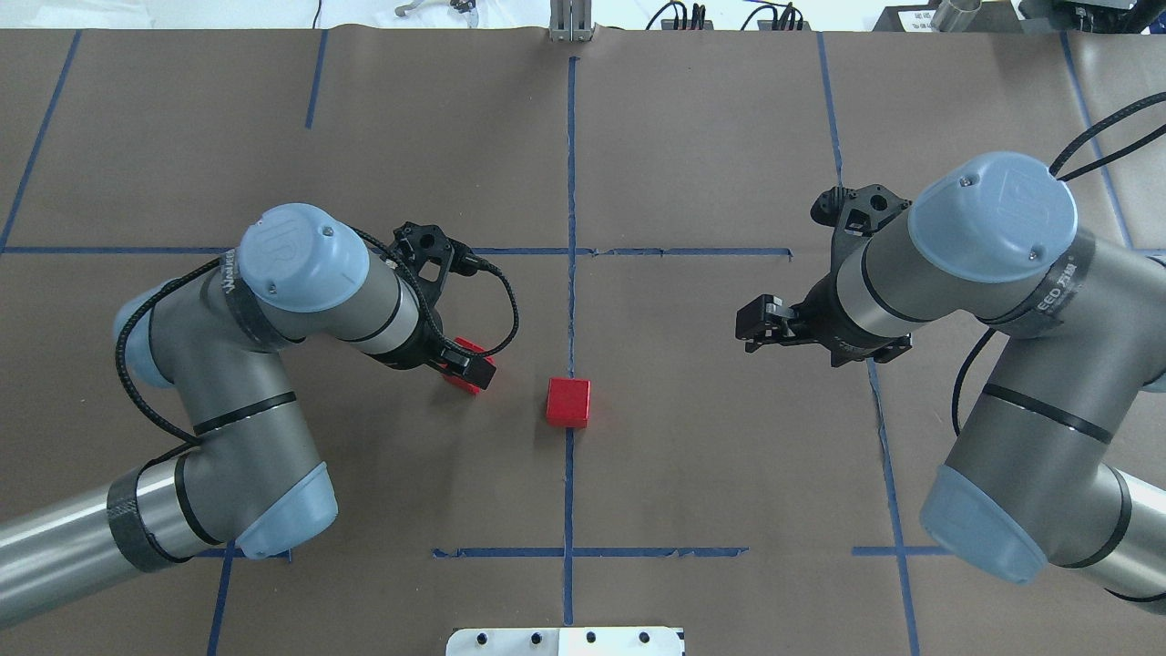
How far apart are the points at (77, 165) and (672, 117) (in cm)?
88.5
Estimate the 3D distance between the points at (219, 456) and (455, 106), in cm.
67.9
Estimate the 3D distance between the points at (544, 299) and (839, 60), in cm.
62.4
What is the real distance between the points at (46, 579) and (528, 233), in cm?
62.8
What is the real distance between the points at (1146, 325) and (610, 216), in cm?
64.0
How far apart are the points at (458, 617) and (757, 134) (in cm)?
78.7
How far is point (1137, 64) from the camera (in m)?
1.028
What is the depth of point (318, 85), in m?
0.990
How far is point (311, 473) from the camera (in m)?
0.492
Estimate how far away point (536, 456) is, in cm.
79.6
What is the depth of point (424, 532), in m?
0.764
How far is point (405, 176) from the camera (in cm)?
94.0
